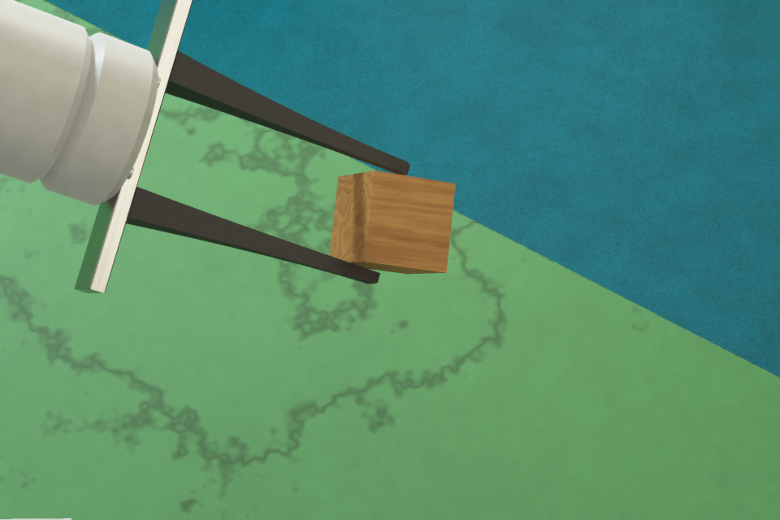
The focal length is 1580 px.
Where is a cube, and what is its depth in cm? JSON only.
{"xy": [392, 222], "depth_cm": 60.6}
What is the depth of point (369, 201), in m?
0.604
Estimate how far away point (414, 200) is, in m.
0.611
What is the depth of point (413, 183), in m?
0.610
